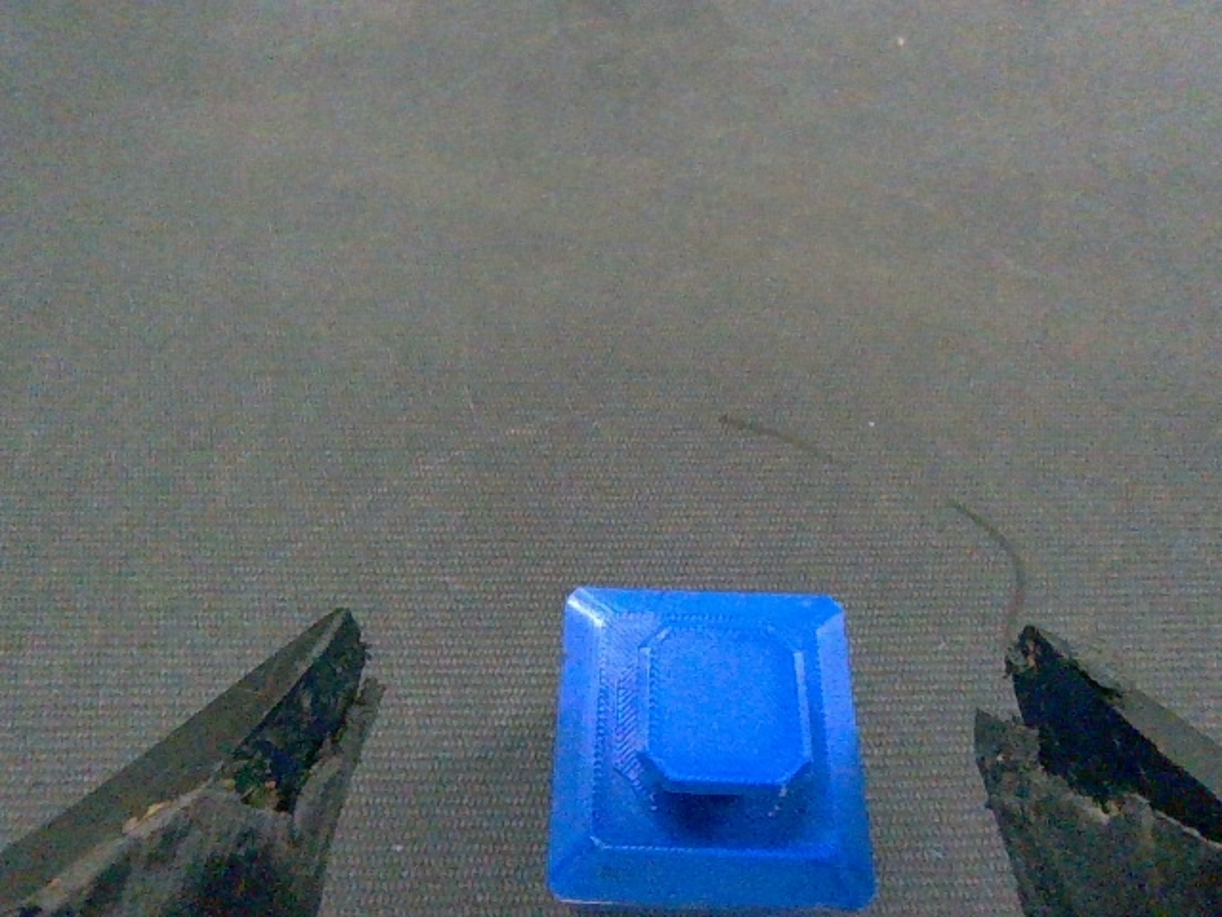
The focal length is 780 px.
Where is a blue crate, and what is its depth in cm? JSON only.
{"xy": [711, 782], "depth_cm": 9.6}
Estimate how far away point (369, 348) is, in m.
0.25
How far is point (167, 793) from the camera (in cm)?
6.6
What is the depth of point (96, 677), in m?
0.19
